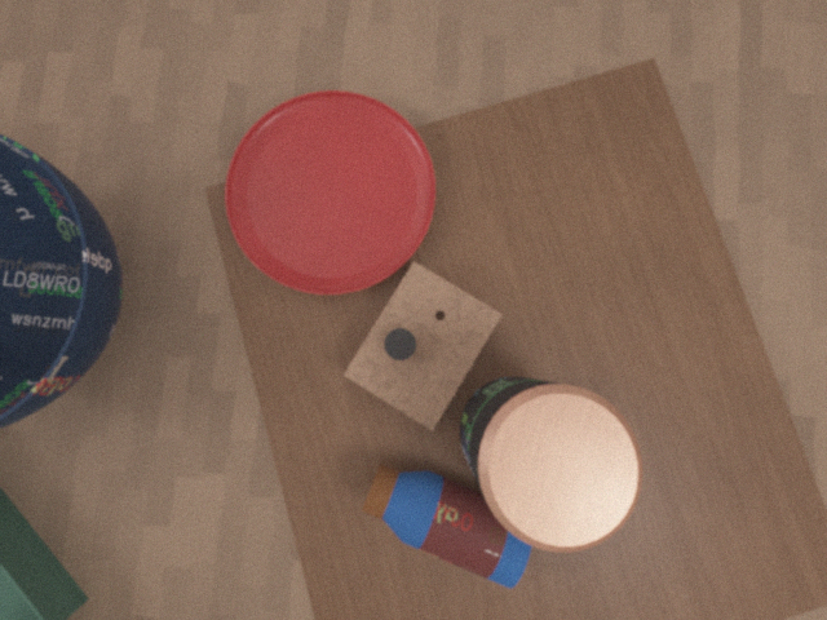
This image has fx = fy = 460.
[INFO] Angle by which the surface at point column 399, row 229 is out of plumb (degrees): 90 degrees
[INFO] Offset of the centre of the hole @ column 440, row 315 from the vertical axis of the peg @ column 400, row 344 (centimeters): 3.2 centimeters
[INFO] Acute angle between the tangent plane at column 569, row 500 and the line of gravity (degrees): 90 degrees
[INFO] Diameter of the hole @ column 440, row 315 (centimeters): 0.7 centimeters
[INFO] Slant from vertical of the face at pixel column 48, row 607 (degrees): 0 degrees
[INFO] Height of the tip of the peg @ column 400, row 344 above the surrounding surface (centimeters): 1.0 centimeters
